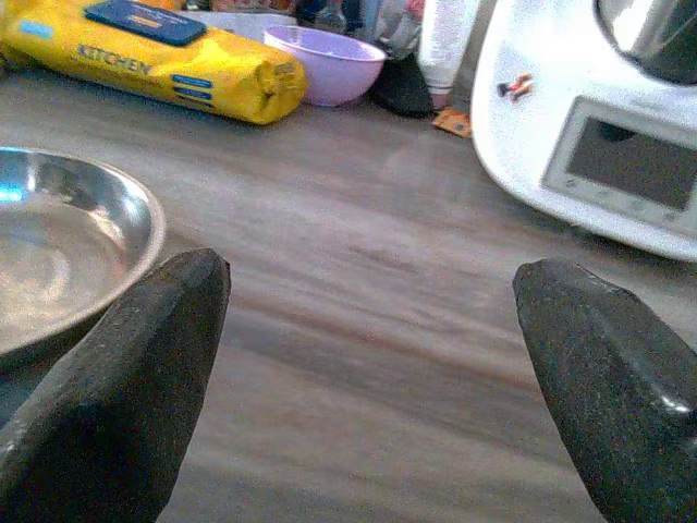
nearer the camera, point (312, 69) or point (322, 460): Point (322, 460)
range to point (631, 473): 6.2 cm
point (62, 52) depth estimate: 36.2 cm
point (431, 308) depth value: 23.5 cm
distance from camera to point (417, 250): 28.0 cm
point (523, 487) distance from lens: 16.0 cm
